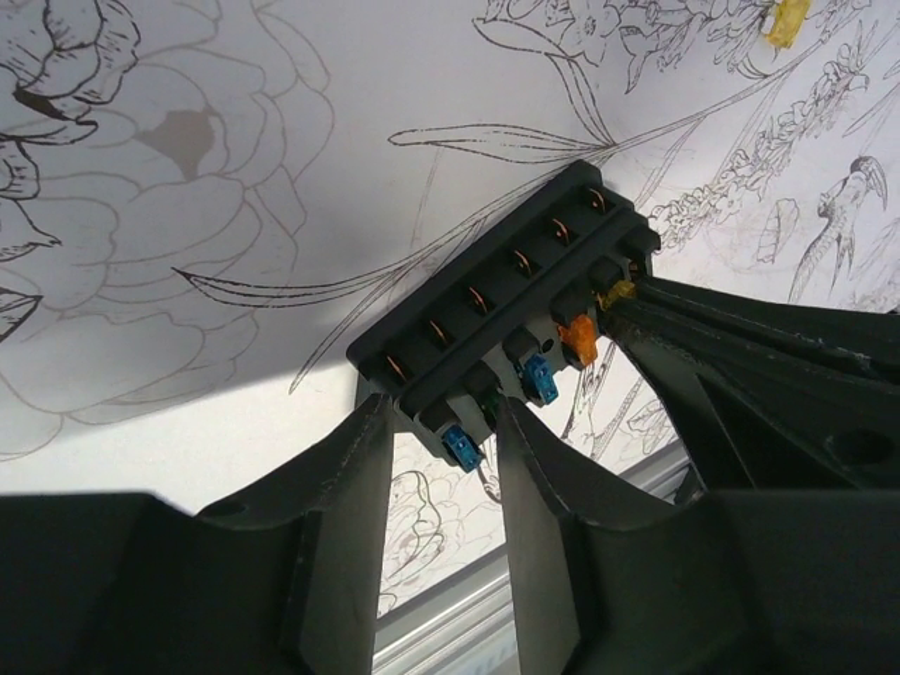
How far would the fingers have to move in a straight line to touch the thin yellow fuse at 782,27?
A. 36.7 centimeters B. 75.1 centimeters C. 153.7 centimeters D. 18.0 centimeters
D

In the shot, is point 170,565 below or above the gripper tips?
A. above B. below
B

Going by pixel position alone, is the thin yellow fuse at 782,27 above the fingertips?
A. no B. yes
B

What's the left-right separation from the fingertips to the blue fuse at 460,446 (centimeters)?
right: 0.9 centimeters

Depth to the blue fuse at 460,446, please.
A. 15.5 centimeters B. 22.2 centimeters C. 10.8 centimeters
A

